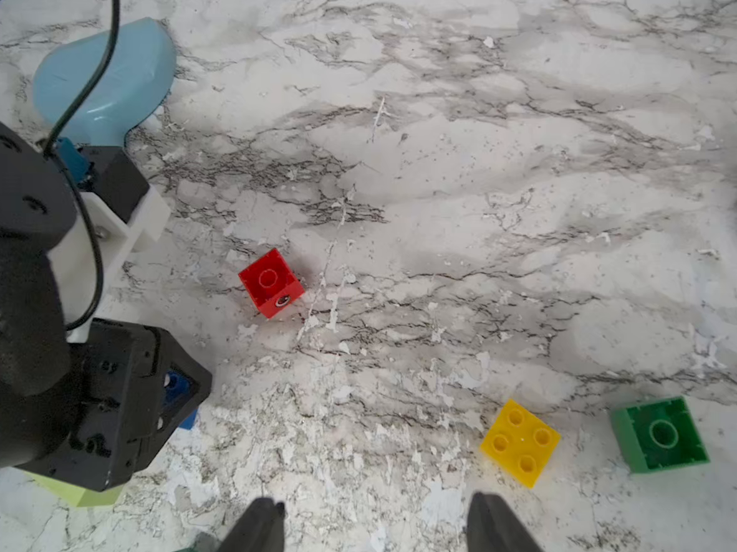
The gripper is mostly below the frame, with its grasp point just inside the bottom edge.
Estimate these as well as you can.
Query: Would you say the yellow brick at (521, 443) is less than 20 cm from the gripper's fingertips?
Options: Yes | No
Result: Yes
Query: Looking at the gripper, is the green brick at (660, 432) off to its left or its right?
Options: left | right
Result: right
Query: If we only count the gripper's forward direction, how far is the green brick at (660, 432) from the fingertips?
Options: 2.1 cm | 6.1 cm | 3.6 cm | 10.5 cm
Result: 10.5 cm
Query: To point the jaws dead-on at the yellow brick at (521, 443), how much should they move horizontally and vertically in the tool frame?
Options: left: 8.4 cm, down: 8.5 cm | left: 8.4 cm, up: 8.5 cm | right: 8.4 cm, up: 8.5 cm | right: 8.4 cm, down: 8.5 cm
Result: right: 8.4 cm, down: 8.5 cm
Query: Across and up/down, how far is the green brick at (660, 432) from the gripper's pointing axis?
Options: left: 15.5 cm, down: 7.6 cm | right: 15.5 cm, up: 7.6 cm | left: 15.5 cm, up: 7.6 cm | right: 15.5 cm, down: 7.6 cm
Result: right: 15.5 cm, down: 7.6 cm
